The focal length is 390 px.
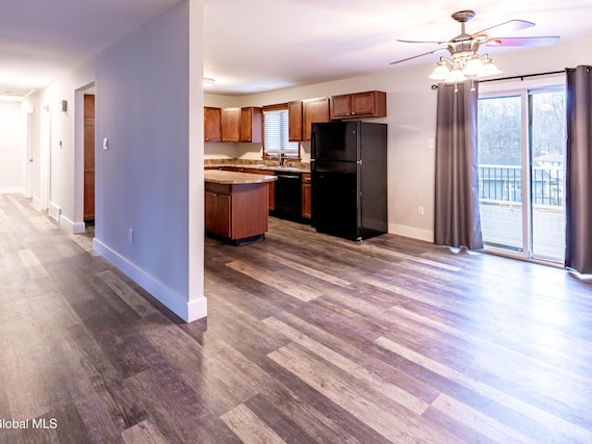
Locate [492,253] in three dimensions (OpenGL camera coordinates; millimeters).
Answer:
(2329, -370, -4685)

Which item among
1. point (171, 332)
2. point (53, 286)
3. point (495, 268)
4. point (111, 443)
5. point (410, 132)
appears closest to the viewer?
point (111, 443)

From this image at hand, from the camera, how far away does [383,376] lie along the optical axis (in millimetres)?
2115

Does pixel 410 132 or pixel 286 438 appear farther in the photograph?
pixel 410 132

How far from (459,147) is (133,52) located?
371 centimetres

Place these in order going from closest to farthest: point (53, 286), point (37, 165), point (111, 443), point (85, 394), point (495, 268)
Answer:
point (111, 443) → point (85, 394) → point (53, 286) → point (495, 268) → point (37, 165)

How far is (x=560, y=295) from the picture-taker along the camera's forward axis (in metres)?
3.34

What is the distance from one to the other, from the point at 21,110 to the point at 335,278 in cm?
948

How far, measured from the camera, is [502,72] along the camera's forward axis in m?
4.41

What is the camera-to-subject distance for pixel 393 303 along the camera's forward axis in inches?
124

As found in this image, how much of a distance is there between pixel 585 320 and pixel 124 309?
339 centimetres

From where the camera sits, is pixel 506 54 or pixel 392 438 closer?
pixel 392 438

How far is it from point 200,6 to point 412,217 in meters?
3.87

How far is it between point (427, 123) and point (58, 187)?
5.61 m

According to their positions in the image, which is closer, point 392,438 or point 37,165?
point 392,438

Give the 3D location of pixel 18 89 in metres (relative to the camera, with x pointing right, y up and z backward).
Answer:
(-5.14, 2.45, -7.03)

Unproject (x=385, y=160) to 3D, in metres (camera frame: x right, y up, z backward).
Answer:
(1.27, 0.88, -5.59)

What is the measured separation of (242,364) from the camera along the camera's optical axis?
221 cm

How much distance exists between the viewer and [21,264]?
397 cm

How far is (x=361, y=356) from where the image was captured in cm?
233

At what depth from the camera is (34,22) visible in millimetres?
3147

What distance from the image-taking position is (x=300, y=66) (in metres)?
5.09

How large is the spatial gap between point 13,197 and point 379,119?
28.0ft
